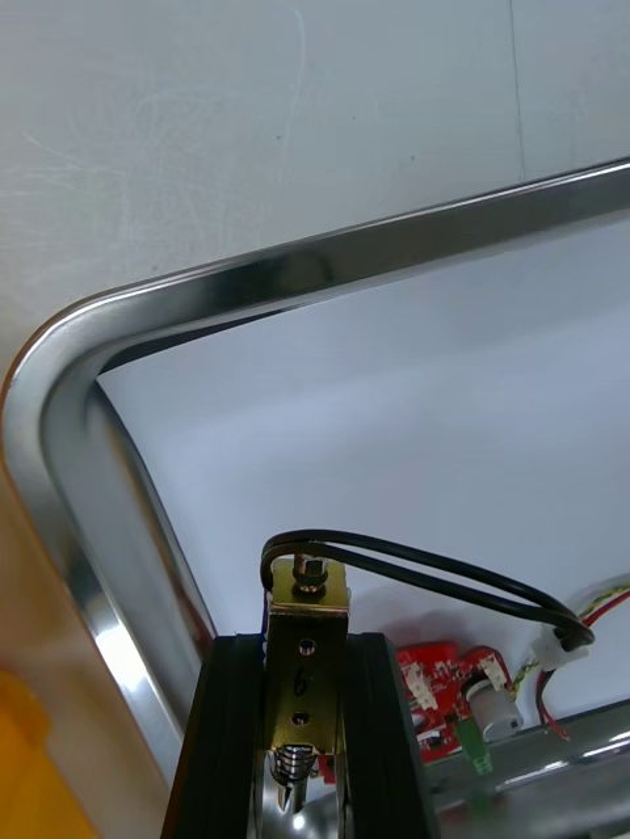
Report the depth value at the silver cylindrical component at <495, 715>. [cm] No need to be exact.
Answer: 19
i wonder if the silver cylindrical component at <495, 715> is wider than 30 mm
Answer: no
